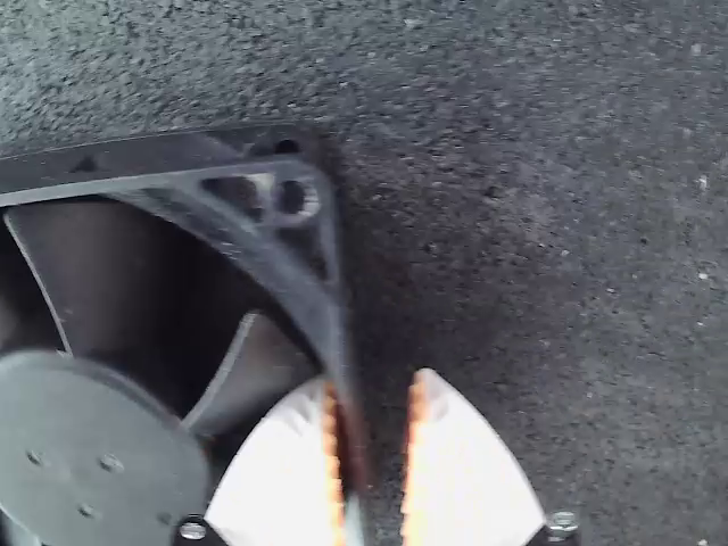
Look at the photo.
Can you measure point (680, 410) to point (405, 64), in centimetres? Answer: 8.8cm
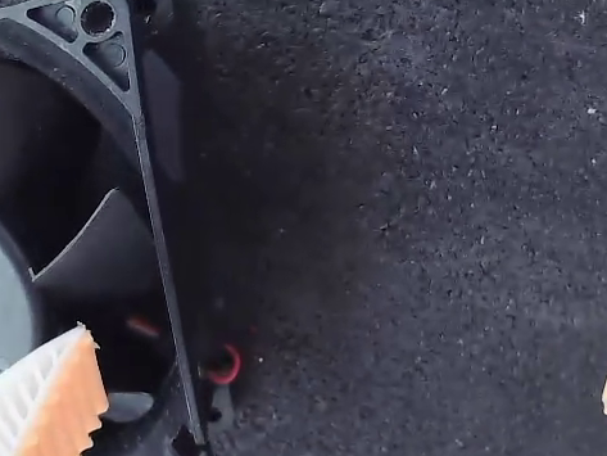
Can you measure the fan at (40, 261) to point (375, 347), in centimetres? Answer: 7.0cm
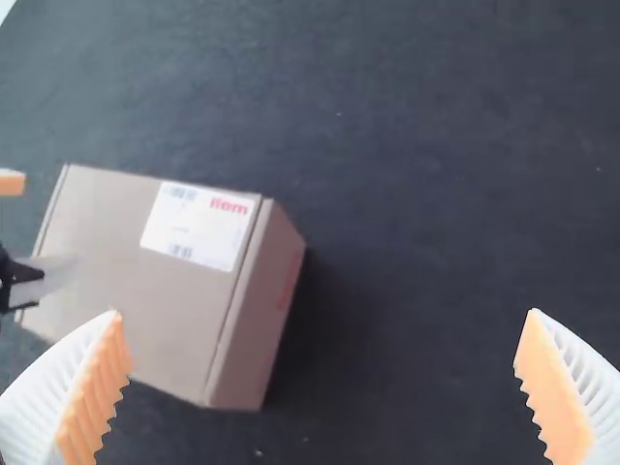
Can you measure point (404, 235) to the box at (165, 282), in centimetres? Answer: 17.2cm
